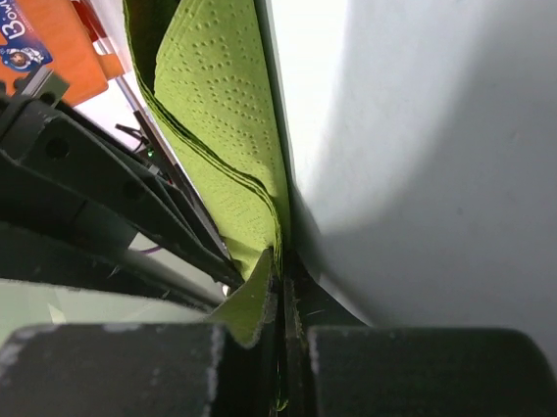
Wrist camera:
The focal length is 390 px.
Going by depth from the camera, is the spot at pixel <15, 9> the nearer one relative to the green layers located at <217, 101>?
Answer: no
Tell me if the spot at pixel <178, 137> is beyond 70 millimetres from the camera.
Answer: yes
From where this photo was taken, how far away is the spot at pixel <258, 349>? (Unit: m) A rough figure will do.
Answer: ~0.04 metres
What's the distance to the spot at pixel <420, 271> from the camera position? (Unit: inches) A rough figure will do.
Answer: ~3 inches
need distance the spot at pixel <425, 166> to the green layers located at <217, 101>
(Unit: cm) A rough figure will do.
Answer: ~6 centimetres
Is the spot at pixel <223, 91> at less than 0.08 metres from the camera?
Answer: no
